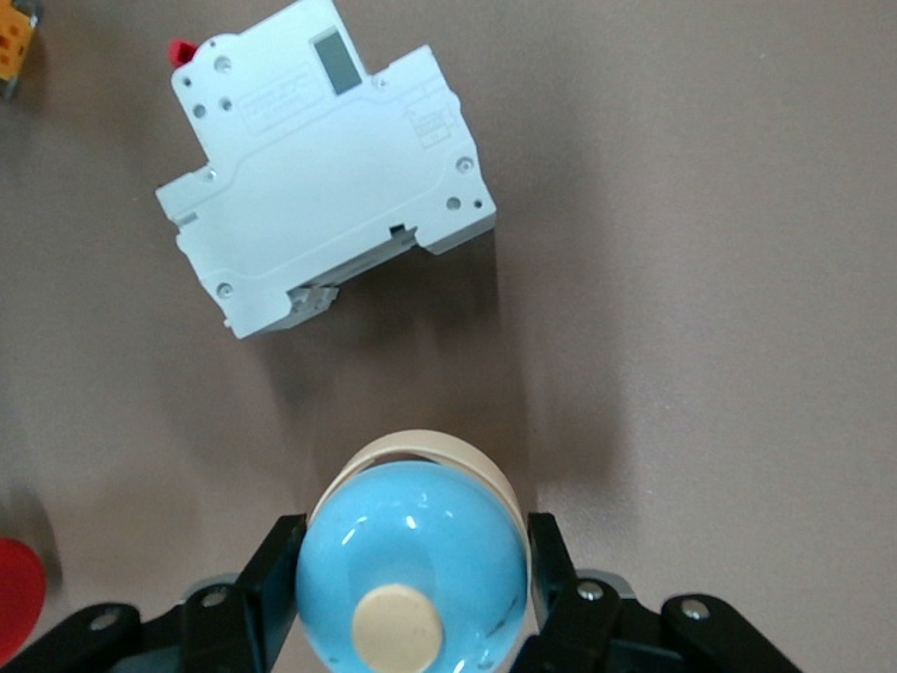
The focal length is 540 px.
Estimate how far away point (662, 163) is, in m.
0.158
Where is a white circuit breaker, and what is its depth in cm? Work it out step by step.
Location: (323, 170)
Edge pixels: (164, 214), (451, 91)
Apparent size = √((451 - 164)² + (214 - 91)²) = 312 px
Physical size ≈ 7.7 cm
Distance from the camera = focal length × physical size / apparent size = 540 × 7.7 / 312 = 13.3 cm
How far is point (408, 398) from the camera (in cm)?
17.0
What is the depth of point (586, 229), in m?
0.161
